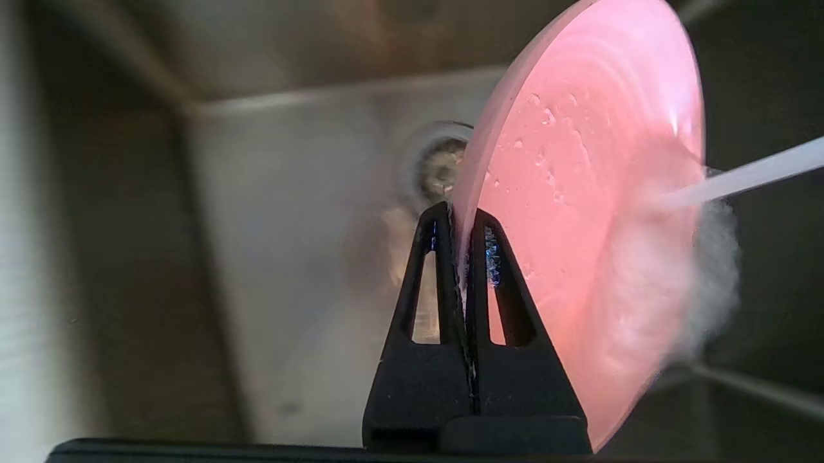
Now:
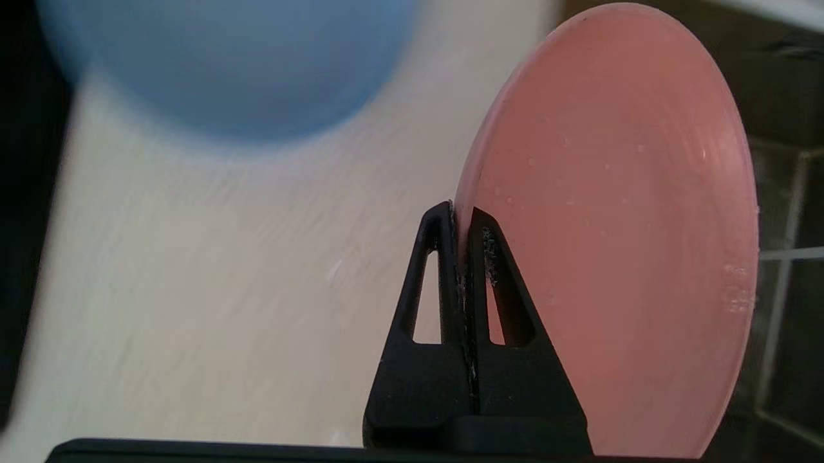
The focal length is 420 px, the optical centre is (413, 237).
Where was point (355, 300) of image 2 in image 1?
out of view
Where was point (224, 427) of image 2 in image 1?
out of view
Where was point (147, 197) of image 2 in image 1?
out of view
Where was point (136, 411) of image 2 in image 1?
out of view
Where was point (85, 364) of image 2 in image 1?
out of view
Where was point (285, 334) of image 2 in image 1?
out of view
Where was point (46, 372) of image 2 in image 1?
out of view
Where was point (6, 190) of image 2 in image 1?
out of view
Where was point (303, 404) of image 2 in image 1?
out of view
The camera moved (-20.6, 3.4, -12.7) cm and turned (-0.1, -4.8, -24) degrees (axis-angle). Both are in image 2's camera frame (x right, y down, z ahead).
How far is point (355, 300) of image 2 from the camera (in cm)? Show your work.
Same point in image 1: out of view, so can't triangulate
Depth ≈ 28.2 cm
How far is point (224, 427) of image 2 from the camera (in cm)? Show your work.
Same point in image 1: out of view, so can't triangulate
Depth ≈ 27.2 cm
